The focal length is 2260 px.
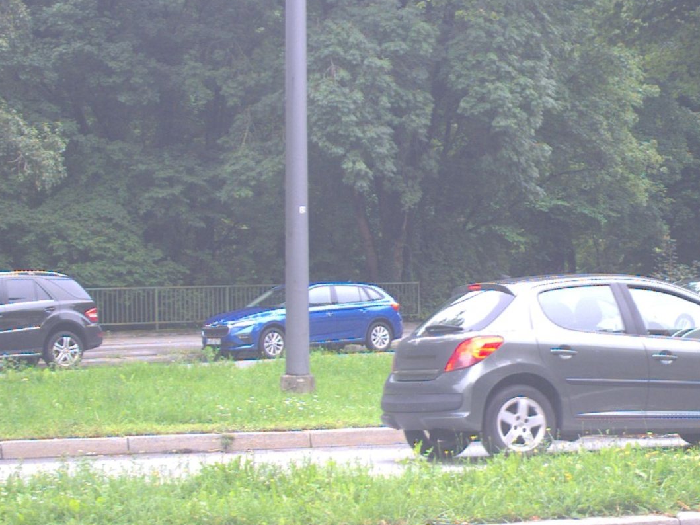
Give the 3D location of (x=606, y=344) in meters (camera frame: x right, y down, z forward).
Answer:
(2.00, 0.63, 17.61)

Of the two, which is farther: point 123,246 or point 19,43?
point 123,246

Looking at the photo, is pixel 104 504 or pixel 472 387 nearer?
pixel 104 504

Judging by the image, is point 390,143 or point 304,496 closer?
point 304,496

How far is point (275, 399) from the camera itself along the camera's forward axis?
21.8m

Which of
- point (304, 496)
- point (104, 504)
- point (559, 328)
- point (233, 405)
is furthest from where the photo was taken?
point (233, 405)

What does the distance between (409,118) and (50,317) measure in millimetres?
12649

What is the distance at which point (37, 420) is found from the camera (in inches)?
802

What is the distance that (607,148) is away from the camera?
191ft

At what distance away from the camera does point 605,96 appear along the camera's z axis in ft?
189

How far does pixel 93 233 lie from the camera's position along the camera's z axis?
52637mm

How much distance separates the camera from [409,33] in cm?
5055

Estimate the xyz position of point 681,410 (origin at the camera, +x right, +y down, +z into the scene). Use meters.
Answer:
(2.60, 1.15, 17.70)

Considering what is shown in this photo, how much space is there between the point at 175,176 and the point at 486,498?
139 feet

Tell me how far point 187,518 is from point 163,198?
140 ft

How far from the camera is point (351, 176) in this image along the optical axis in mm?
57282

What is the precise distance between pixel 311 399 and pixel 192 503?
1102 cm

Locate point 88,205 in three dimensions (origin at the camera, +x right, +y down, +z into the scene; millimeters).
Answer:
(-6151, -1342, 53605)

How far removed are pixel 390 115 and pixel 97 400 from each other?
28262mm

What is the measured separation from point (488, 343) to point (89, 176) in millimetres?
37575

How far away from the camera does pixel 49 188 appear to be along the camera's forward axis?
48128 mm

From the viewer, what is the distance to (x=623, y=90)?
5891 cm

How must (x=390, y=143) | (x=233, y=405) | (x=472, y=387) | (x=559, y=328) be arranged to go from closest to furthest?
(x=472, y=387)
(x=559, y=328)
(x=233, y=405)
(x=390, y=143)
